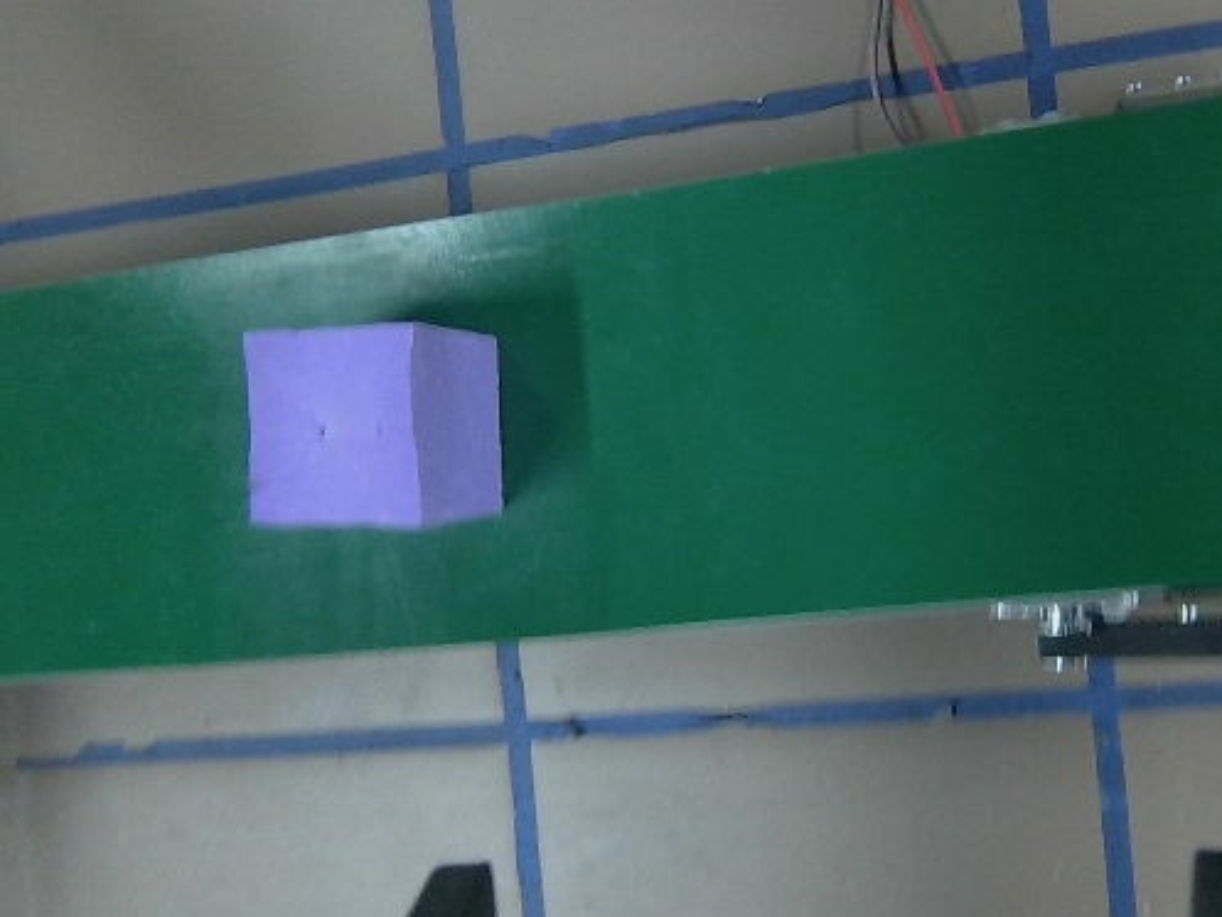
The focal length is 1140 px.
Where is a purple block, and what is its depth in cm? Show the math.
Location: (372, 419)
Edge pixels: (252, 431), (498, 422)
Size in pixels = √((498 - 252)² + (431 - 422)²) = 246 px
Actual size ≈ 8.0 cm
Depth = focal length × actual size / size in pixels = 1140 × 8.0 / 246 = 37.1 cm
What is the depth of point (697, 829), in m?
0.467
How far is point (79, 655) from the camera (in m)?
0.435
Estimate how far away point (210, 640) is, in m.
0.423
